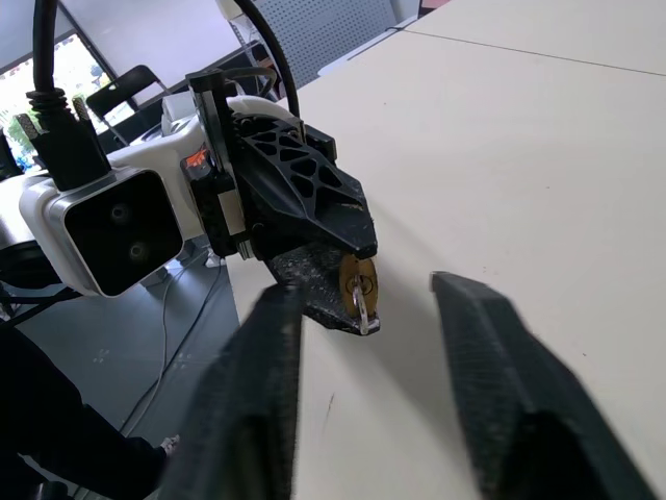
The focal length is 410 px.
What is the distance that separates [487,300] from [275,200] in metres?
0.075

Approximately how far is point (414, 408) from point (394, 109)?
359 mm

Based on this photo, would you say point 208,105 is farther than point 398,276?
No

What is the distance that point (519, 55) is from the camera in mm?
424

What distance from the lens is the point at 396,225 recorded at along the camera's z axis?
0.310m

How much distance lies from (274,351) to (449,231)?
0.761ft

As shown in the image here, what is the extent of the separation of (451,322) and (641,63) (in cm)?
37.6

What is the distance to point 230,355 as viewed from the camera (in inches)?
2.68

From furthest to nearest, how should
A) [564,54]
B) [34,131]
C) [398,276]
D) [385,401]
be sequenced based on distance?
[564,54] > [398,276] > [385,401] > [34,131]

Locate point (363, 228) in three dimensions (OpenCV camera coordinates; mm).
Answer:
(9, -6, 112)

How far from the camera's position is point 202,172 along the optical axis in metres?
0.163

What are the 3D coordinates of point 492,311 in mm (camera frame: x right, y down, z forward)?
(29, 11, 74)

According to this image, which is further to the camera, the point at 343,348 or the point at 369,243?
the point at 343,348

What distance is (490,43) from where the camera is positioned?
48.8 cm

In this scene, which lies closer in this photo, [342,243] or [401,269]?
[342,243]

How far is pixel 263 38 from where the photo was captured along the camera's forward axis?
0.178 metres

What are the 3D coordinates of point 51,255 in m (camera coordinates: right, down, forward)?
(-0.102, 0.002, 0.148)

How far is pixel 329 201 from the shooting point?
0.125 meters

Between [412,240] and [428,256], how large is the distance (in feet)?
0.077

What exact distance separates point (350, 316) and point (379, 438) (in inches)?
4.05

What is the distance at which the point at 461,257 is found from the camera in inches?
10.13

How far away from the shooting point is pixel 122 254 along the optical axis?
154 millimetres

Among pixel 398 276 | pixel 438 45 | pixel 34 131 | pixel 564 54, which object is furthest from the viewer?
pixel 438 45
